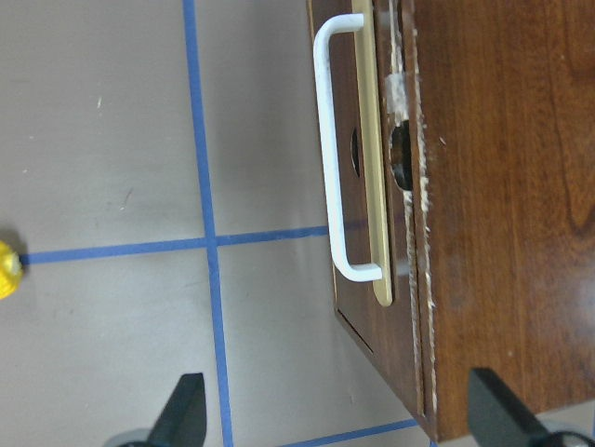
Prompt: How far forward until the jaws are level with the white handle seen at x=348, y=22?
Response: 4.6in

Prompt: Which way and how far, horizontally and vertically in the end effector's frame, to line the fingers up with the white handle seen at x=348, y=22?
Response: right: 0.6in, then up: 6.6in

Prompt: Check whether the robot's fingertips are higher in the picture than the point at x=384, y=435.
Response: yes

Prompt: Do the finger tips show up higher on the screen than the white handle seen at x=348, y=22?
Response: no

